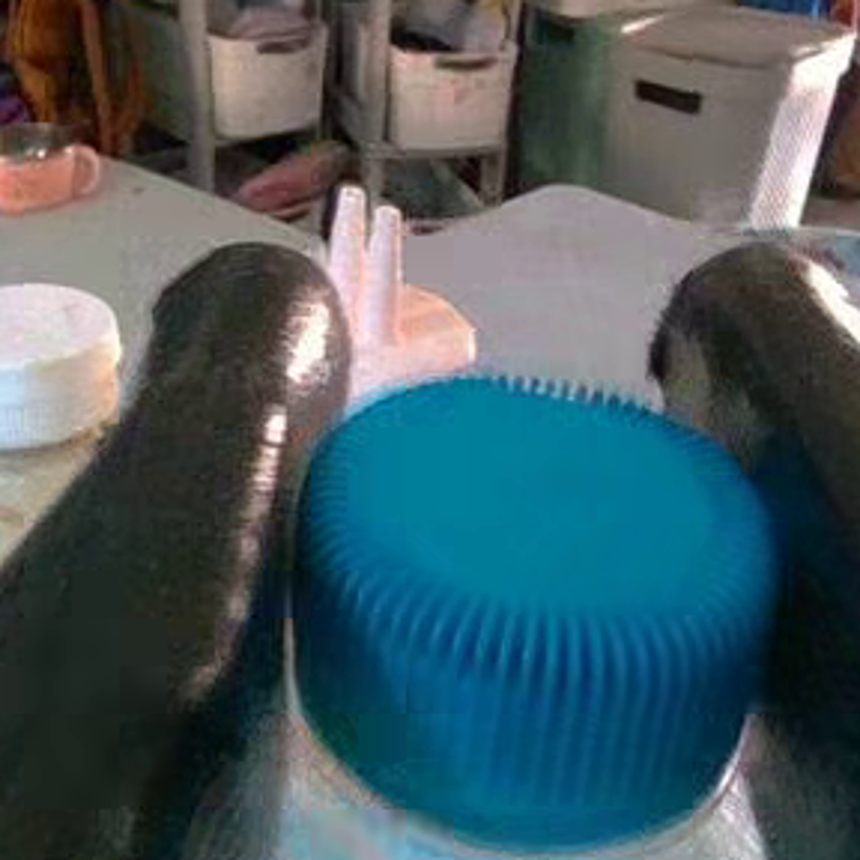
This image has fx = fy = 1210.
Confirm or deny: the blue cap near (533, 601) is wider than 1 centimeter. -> Yes.
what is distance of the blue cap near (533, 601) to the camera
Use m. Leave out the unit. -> 0.068
